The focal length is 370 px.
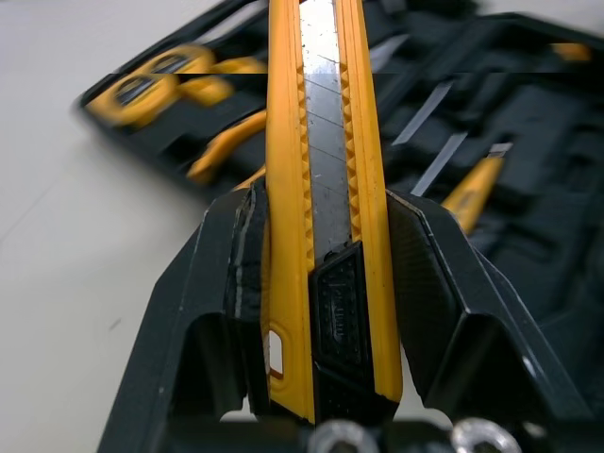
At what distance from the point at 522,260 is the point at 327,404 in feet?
0.529

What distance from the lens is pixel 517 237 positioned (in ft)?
0.640

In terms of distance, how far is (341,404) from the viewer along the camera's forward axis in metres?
0.074

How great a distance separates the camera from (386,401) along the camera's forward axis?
74mm

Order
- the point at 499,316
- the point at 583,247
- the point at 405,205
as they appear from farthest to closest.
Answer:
the point at 583,247, the point at 405,205, the point at 499,316

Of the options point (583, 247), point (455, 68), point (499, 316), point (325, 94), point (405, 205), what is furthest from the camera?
point (455, 68)

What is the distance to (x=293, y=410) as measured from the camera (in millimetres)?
74

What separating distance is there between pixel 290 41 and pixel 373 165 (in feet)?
0.152

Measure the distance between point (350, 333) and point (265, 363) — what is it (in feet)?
0.072

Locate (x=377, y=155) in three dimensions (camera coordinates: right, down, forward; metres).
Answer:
(0.019, -0.018, 0.093)

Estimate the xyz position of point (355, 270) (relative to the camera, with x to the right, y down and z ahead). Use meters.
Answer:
(0.012, 0.009, 0.081)

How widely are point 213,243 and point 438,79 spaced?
9.09 inches

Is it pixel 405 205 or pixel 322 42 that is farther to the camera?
pixel 322 42

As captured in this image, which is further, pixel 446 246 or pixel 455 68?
pixel 455 68

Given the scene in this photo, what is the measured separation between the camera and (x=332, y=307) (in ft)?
0.258

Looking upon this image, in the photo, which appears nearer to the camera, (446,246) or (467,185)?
(446,246)

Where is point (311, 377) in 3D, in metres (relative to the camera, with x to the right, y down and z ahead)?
(0.002, 0.031, 0.075)

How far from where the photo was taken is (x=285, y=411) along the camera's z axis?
0.243 feet

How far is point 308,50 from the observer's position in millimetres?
106

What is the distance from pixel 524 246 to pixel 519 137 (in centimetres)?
7.3

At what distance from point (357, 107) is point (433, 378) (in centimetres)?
6.8

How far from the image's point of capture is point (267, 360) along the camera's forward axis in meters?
0.064

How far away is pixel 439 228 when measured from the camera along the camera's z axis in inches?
2.68
